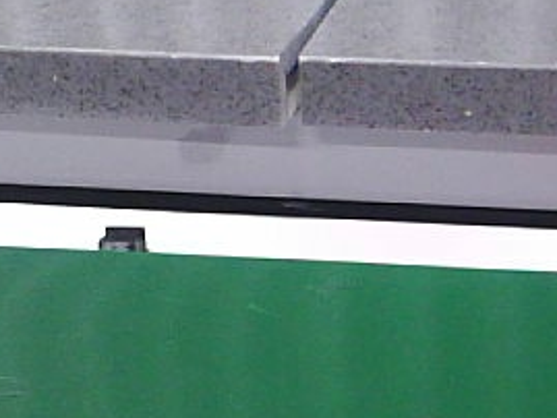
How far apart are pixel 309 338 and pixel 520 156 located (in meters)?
0.24

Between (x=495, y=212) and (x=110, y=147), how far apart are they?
0.22 m

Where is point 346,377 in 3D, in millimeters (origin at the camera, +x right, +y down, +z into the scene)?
(22, 53, 321)

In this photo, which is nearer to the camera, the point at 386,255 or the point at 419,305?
the point at 419,305

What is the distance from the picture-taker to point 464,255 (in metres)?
0.53

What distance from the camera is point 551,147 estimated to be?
53.6 cm

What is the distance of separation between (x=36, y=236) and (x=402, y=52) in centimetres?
22.4

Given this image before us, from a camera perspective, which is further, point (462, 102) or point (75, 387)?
point (462, 102)

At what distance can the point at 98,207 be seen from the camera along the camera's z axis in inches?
24.00

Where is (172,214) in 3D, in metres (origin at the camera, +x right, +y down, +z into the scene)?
(-0.060, 0.003, 0.592)

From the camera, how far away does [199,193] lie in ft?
1.97

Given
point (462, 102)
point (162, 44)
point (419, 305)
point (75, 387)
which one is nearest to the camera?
point (75, 387)

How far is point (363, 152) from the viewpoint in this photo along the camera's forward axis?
1.846 ft

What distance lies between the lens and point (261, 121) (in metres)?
0.55

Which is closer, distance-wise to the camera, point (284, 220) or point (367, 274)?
point (367, 274)

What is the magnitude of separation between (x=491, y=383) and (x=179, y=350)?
0.10 meters

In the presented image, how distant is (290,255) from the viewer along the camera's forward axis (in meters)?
0.54

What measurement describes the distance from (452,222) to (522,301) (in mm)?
220

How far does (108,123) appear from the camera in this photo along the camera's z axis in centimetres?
57.3

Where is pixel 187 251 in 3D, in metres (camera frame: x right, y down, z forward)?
(-0.048, 0.023, 0.554)

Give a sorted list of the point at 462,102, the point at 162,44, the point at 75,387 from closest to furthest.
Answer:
1. the point at 75,387
2. the point at 462,102
3. the point at 162,44

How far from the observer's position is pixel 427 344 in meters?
0.34
